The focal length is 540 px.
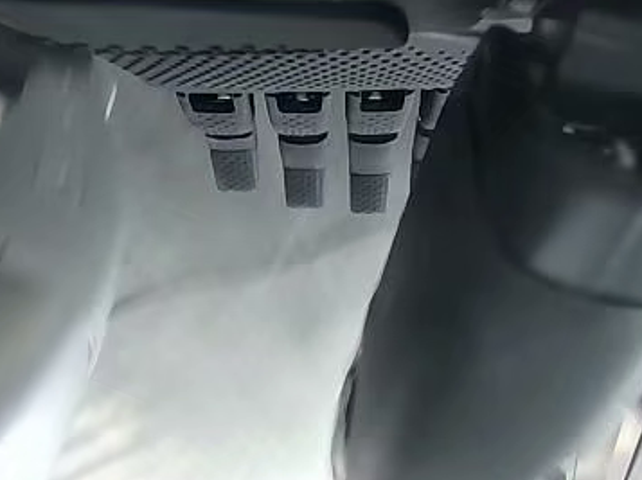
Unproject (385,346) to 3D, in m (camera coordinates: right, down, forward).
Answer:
(0.010, 0.016, 0.085)

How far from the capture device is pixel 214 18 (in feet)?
0.213

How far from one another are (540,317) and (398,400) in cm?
2.9

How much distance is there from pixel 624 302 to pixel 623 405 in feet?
0.062

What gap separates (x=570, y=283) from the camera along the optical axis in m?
0.061

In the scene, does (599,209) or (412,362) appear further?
(412,362)

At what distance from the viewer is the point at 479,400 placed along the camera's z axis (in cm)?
7.6

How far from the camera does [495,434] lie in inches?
3.08

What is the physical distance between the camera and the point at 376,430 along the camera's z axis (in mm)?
93

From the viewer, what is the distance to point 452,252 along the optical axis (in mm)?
67

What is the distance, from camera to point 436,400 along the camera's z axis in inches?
3.15

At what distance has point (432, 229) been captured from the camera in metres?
0.069

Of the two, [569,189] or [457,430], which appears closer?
[569,189]

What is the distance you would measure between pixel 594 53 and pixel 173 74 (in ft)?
0.216

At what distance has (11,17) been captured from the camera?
67 millimetres

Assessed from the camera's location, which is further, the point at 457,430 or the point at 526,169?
the point at 457,430

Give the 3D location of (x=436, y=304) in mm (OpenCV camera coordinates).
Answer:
(15, 9, 73)

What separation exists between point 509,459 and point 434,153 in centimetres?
4.6

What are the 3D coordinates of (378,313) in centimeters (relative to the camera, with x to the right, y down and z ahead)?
(0.9, 1.1, 8.4)

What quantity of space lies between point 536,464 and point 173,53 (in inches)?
3.16
